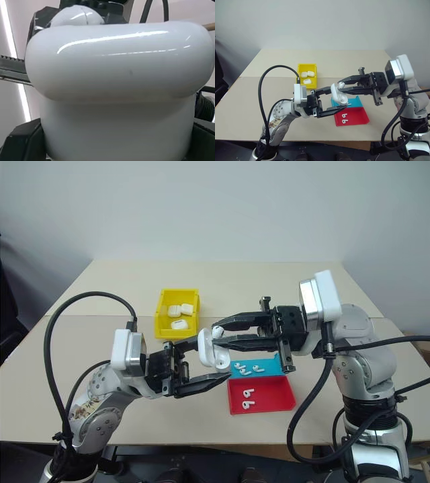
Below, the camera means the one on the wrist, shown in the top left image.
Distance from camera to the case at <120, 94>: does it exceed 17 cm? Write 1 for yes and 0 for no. 0
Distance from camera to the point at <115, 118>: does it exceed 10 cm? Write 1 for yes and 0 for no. 0
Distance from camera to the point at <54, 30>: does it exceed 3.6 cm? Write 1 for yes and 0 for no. 1
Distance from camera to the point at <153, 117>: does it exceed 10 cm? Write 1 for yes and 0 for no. 0
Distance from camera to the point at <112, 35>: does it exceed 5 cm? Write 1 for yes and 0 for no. 1
